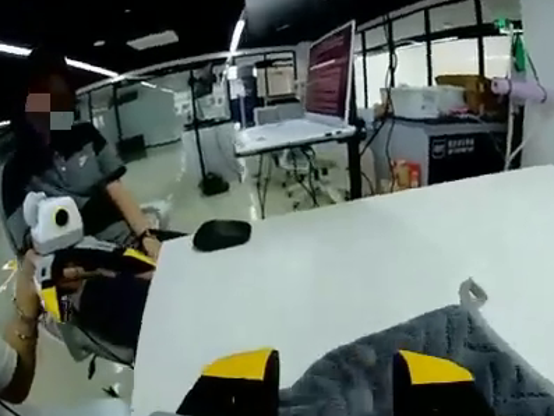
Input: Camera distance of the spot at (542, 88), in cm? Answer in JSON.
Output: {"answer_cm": 135.5}
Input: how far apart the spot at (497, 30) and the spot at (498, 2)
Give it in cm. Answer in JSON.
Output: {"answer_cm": 37.5}
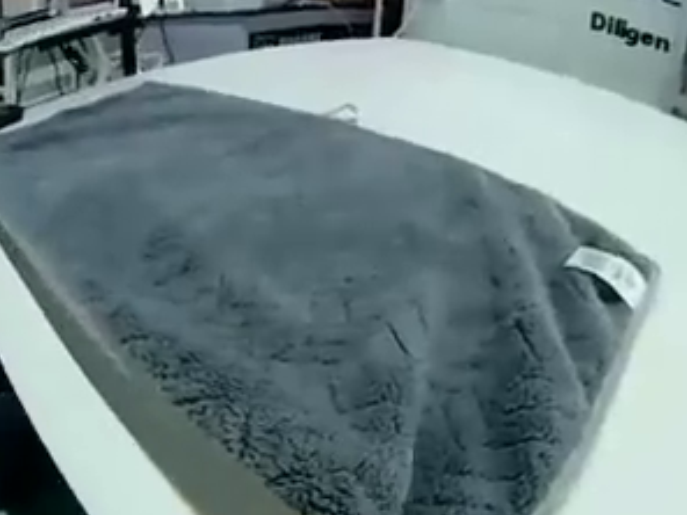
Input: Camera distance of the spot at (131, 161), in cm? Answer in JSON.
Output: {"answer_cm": 37.0}
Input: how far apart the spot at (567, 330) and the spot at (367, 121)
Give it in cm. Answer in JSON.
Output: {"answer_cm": 36.7}
